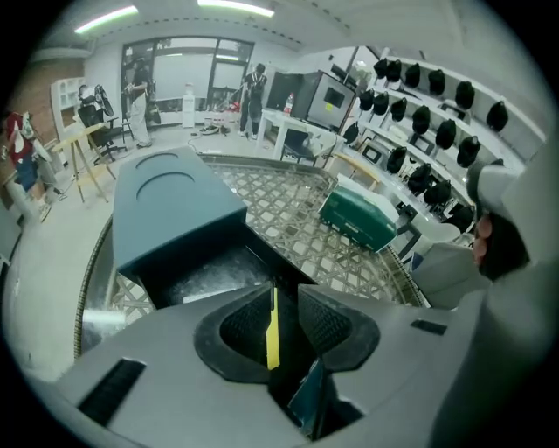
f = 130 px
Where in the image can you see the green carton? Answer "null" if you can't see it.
(357, 218)
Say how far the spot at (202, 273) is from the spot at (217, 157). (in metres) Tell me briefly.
It's about 0.360m.
